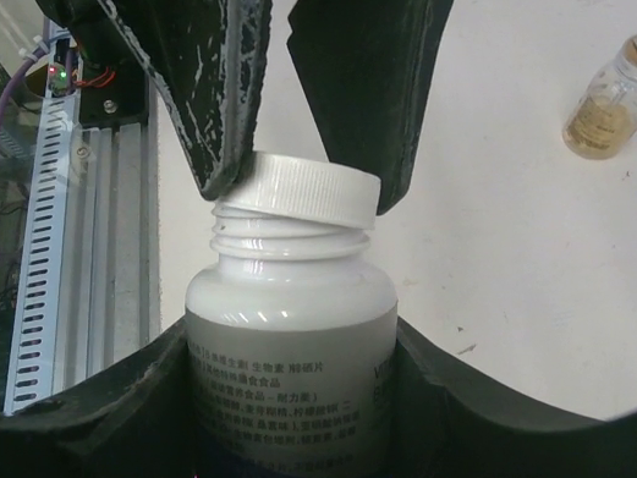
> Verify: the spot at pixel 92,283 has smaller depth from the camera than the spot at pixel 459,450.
No.
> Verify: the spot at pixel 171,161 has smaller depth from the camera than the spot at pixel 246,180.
No.
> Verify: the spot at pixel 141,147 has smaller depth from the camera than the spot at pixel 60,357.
No.
